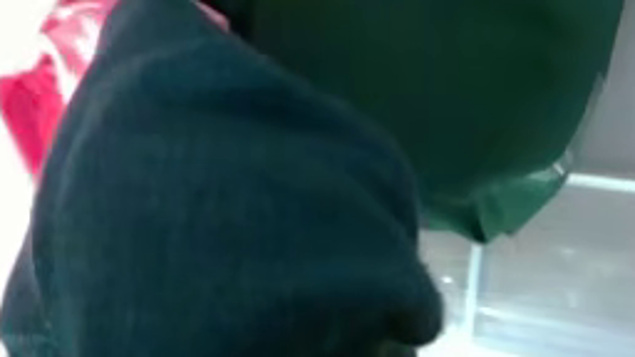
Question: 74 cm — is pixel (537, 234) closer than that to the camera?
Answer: Yes

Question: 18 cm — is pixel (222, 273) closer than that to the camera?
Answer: Yes

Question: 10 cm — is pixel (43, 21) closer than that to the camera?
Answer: No

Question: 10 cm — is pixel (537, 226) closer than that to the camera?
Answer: No

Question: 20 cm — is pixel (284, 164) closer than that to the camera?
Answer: Yes

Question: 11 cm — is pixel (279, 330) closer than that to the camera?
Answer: Yes

